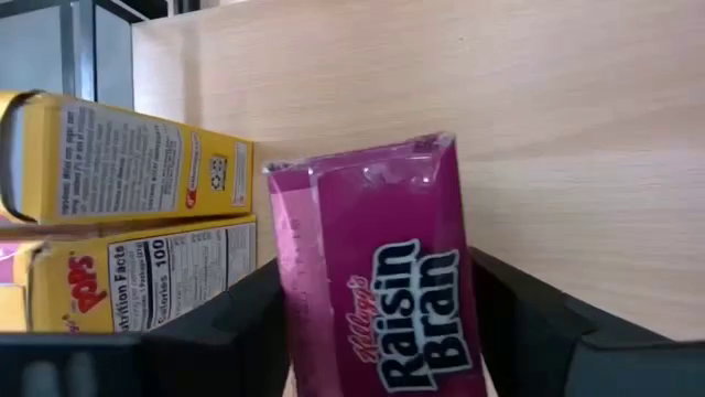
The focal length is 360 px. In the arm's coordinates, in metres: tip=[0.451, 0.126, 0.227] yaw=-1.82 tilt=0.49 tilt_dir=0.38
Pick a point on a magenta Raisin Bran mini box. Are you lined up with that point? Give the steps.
Magenta Raisin Bran mini box: pixel (379, 276)
Where the gripper would land: (387, 263)
Offset right in the image ≈ 0.008 m, after correcting for the viewing angle (in raw pixels, the point is left of the landing spot)
Offset up in the image ≈ 0.003 m
Image right, in the arm's axes = (cos(yaw), sin(yaw)) = (cos(-1.82), sin(-1.82)) = (-0.247, -0.969)
Image up, in the arm's axes = (-sin(yaw), cos(yaw)) = (0.969, -0.247)
Move = offset right * image right + offset up * image up = 0.008 * (-0.247, -0.969) + 0.003 * (0.969, -0.247) = (0.001, -0.008) m
Goal = tip + move = (0.451, 0.126) + (0.001, -0.008) = (0.452, 0.118) m
Distance to move = sqrt(0.001^2 + (-0.008)^2) = 0.008 m
Lined up (within 0.02 m)? 0.008 < 0.02, so yes
